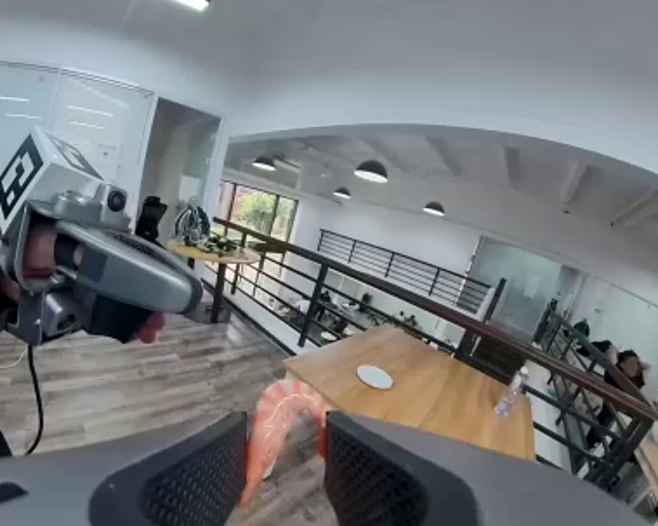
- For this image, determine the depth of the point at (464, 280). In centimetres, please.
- 564.1 centimetres
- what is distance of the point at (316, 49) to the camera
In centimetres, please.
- 202.3 centimetres
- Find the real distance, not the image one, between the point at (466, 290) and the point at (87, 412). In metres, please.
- 6.373 metres
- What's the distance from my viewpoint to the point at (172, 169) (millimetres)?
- 3969 millimetres
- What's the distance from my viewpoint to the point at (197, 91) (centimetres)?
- 224.6 centimetres
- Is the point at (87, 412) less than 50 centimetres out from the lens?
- no
